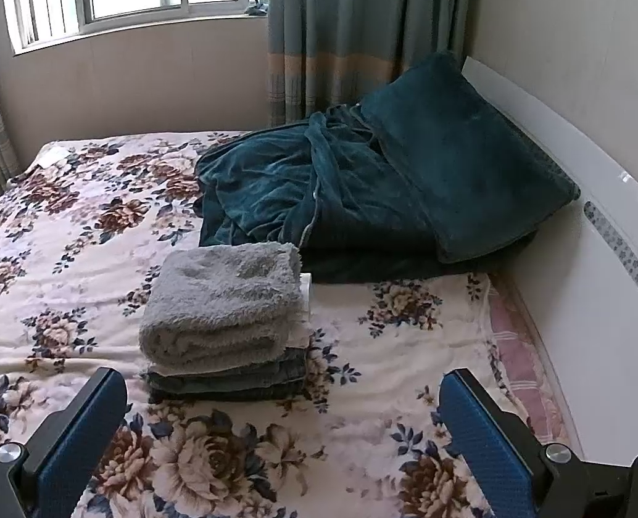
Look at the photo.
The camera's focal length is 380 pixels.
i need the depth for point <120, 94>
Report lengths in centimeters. Approximately 162 centimeters.
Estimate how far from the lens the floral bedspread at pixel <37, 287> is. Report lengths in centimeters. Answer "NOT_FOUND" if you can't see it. Roughly 87 centimeters from the viewpoint.
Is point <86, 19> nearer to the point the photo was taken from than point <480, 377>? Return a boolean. false
